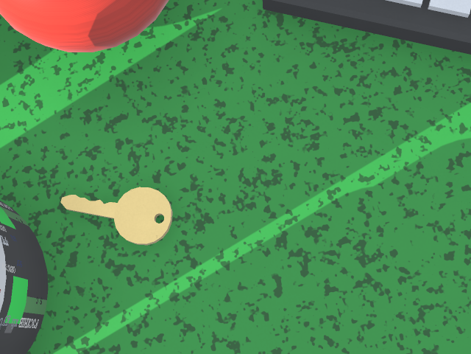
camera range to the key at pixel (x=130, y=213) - 28.3 centimetres
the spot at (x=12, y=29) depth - 30.9 centimetres
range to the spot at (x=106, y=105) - 29.8 centimetres
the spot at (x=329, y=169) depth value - 28.5 centimetres
